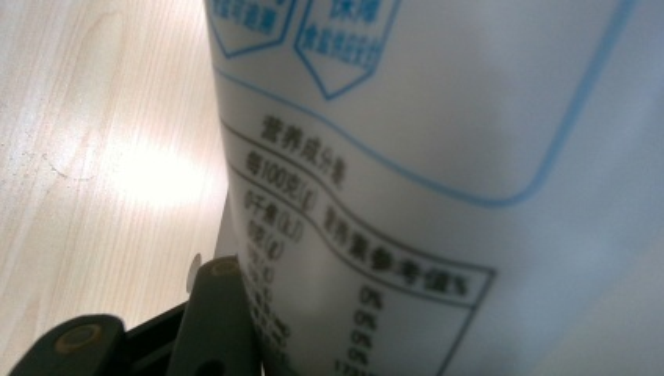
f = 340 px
From the lens, pixel 36,245 is about 162 mm away.
Pixel 129,218 appears at a camera distance of 248 mm.
Pixel 196,83 lies at roughly 315 mm from the camera.
From where the picture was taken, pixel 82,293 is about 210 mm away.
Pixel 140,262 has a depth from the camera of 284 mm.
Of pixel 143,312 and pixel 83,168, the camera is closer to pixel 83,168.
Pixel 140,262 lies at a distance from pixel 36,245 of about 128 mm.
